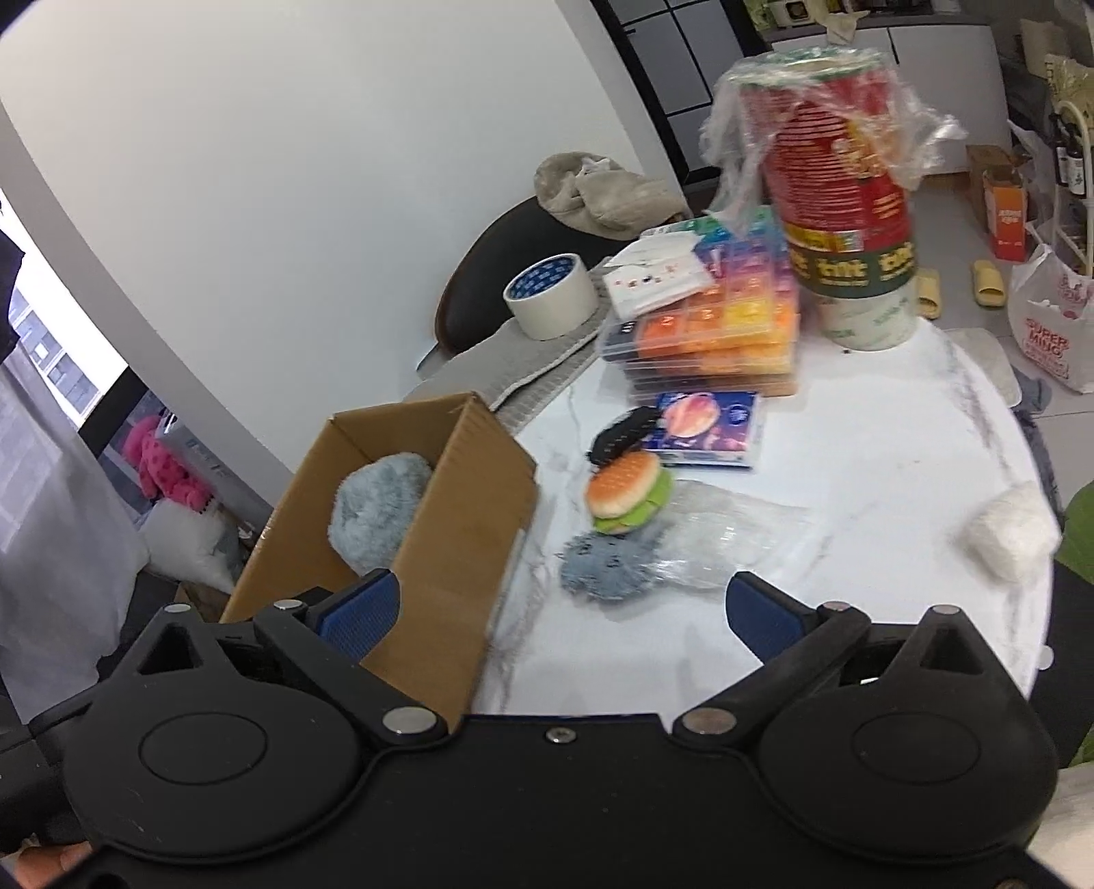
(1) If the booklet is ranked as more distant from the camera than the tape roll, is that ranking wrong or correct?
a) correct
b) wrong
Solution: b
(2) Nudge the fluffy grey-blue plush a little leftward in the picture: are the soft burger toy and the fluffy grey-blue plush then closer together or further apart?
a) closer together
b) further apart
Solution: b
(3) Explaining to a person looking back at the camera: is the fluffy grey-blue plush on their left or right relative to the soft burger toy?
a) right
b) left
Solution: a
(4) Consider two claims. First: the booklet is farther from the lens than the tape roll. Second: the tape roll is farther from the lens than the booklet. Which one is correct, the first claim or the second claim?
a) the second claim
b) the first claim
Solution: a
